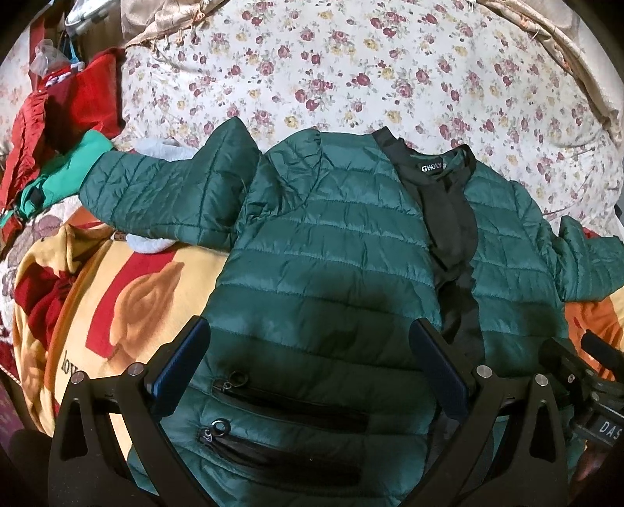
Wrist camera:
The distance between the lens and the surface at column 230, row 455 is 11.2 cm.
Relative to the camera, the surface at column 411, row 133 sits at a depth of 33.6 cm.
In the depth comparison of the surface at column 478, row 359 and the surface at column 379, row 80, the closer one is the surface at column 478, row 359.
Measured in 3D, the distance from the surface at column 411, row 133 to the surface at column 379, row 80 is 10.8 cm.
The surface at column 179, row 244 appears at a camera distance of 28.0 cm.
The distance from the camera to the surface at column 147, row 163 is 31.9 cm.
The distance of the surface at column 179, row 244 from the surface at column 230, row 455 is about 25.2 cm.
